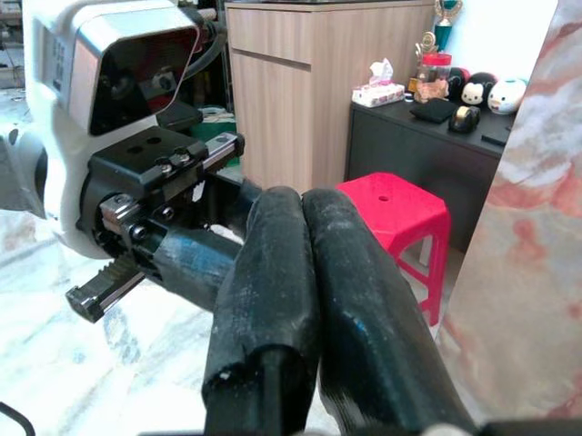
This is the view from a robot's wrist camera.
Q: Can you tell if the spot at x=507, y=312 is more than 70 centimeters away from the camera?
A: No
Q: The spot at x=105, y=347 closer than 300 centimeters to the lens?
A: Yes
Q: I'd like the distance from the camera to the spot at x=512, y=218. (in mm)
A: 322 millimeters
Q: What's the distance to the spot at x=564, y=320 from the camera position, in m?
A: 0.354 meters
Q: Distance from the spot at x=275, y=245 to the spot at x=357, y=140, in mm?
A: 998 millimeters
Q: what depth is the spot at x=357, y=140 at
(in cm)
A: 102.2 centimeters
